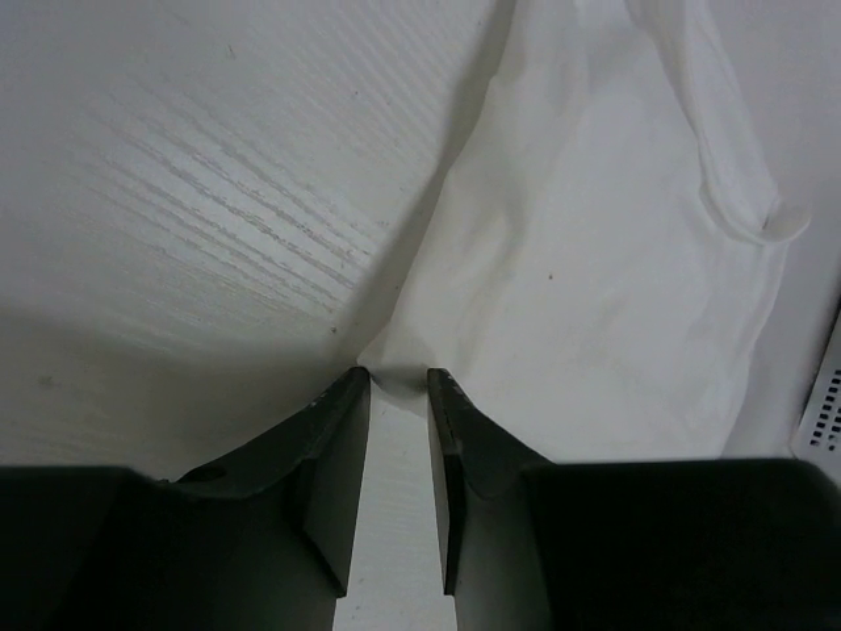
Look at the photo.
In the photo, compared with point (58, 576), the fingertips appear higher.
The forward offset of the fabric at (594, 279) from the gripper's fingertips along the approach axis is 7.6 centimetres.
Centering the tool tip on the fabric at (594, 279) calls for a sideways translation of 8.6 centimetres to the right.
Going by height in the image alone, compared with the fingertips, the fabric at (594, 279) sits higher.
